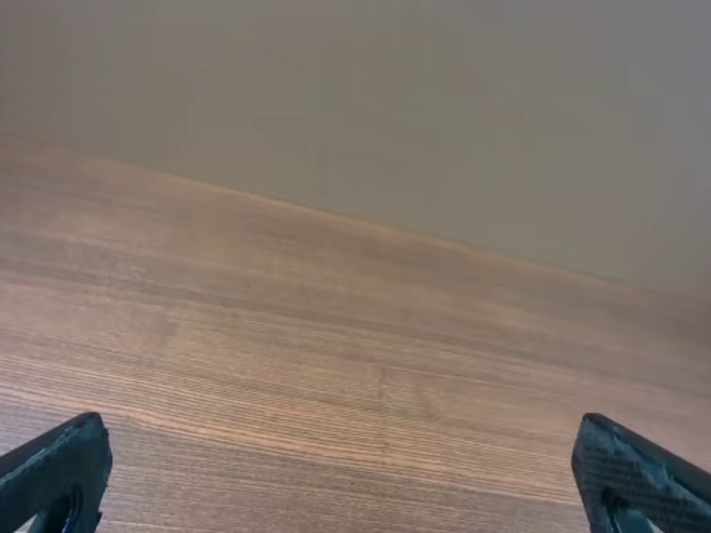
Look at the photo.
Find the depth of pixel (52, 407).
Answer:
27.4 centimeters
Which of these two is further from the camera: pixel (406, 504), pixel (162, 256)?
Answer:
pixel (162, 256)
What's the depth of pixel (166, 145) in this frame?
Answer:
56.9 centimeters
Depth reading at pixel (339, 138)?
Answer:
56.9 centimeters
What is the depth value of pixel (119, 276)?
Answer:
39.4 centimeters
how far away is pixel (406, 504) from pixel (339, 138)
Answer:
41.0 centimeters
